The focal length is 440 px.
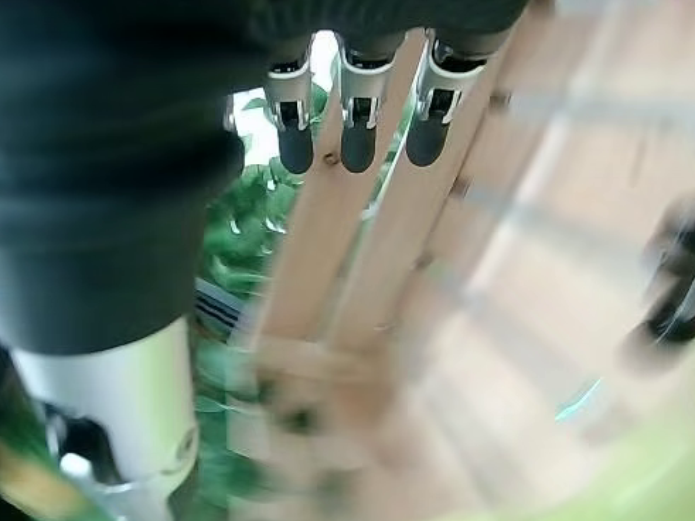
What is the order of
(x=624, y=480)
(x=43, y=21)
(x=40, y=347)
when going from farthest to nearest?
(x=624, y=480), (x=40, y=347), (x=43, y=21)

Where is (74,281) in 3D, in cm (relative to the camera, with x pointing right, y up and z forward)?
(-4.0, -0.3, 6.1)

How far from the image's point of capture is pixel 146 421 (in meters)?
0.081

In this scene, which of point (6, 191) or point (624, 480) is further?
point (624, 480)

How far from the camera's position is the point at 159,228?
6.1cm

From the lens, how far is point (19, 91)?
43mm

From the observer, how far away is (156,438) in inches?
3.32

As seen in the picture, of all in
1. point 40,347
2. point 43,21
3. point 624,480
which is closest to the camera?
point 43,21

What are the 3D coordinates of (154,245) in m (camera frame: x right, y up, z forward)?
(-0.028, 0.002, 0.063)

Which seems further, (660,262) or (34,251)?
(660,262)

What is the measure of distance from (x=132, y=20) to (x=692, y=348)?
7.96 inches

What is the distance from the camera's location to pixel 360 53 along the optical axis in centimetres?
14.9

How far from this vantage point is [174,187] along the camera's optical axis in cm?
5.9

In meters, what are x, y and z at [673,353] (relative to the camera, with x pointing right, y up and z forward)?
(0.121, -0.035, 0.182)

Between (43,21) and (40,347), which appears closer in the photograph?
(43,21)

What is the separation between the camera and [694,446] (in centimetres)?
14.2

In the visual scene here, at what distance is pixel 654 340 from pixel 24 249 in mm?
217

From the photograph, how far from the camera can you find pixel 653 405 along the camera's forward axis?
0.590ft

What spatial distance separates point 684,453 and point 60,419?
0.168 m

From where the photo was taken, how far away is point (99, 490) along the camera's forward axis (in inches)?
3.28

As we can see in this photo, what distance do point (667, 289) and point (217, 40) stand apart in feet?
0.642
